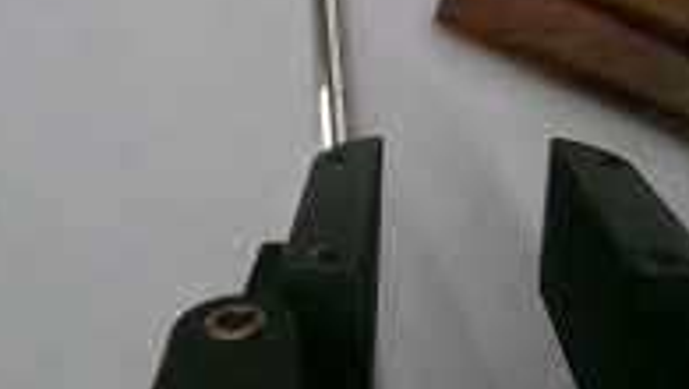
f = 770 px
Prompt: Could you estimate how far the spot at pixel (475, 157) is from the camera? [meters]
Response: 0.152 m.

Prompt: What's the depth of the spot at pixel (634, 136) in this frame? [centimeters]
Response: 14.8 cm.

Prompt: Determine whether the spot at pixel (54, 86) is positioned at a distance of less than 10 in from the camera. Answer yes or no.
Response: Yes.

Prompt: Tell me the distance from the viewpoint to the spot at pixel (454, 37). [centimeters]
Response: 15.9 cm.

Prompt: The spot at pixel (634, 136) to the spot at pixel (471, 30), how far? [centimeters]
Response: 3.8 cm.

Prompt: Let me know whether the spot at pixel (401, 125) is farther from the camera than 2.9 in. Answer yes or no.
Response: Yes.

